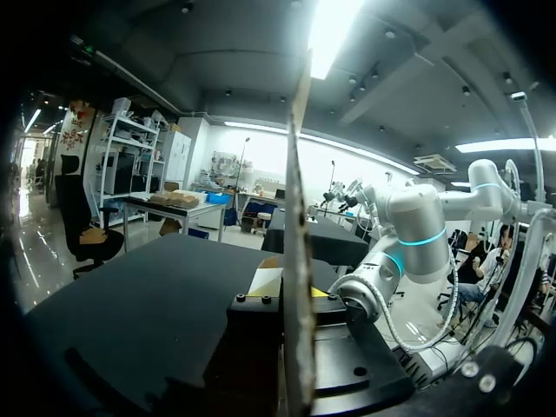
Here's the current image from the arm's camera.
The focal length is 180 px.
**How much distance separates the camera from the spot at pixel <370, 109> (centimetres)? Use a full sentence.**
Looking through the camera, the spot at pixel <370, 109> is about 326.1 cm away.

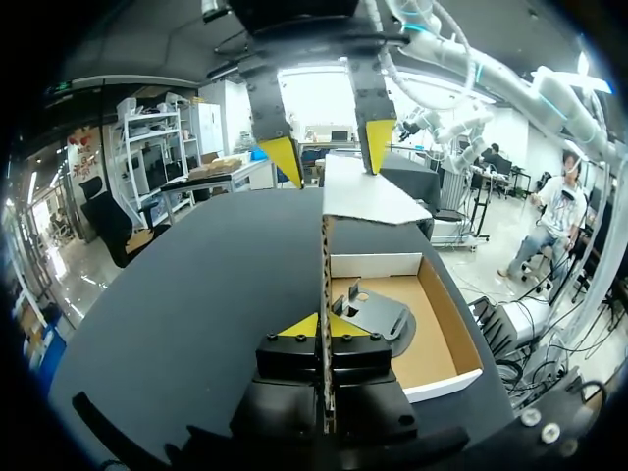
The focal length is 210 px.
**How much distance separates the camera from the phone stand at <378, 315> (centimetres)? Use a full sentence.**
Looking through the camera, the phone stand at <378, 315> is about 23.0 cm away.

